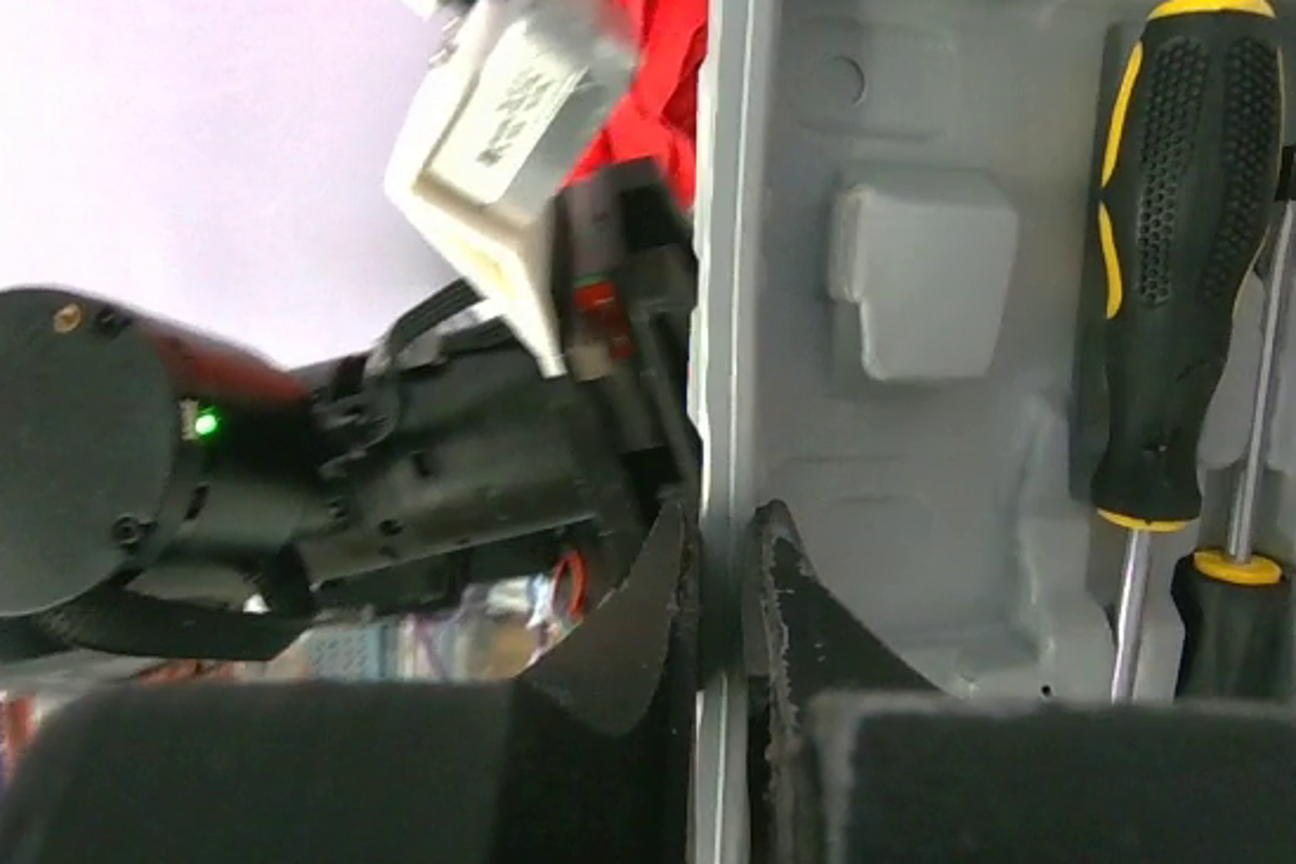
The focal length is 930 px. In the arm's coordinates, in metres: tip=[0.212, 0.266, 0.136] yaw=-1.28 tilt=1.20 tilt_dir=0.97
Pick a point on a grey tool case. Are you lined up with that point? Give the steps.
Grey tool case: at (914, 466)
Where the gripper would land, going straight down: (808, 511)
Gap right in the image ≈ 0.009 m
Gap up in the image ≈ 0.008 m
Image right, in the arm's axes = (cos(yaw), sin(yaw)) = (cos(-1.28), sin(-1.28)) = (0.287, -0.958)
Image up, in the arm's axes = (-sin(yaw), cos(yaw)) = (0.958, 0.287)
Move = gap right · image right + gap up · image up = 0.009 · (0.287, -0.958) + 0.008 · (0.958, 0.287) = (0.010, -0.006) m
New position = tip + move = (0.212, 0.266) + (0.010, -0.006) = (0.222, 0.260) m
Distance to move = √(0.010² + (-0.006)²) = 0.012 m
Lined up (within 0.02 m)? 0.012 < 0.02, so yes
